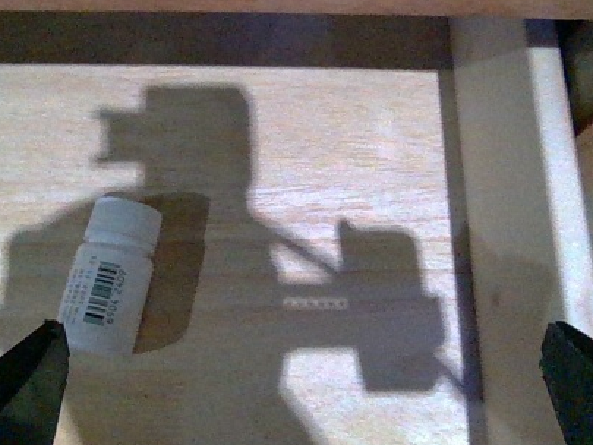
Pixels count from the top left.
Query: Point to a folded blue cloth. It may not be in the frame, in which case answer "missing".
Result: missing
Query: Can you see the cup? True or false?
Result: false
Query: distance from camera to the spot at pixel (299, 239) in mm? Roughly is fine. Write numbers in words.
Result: two hundred forty-five millimetres
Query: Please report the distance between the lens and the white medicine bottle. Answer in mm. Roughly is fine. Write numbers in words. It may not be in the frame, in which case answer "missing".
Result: two hundred eight millimetres
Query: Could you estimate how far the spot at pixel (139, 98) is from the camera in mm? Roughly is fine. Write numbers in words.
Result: two hundred sixty millimetres
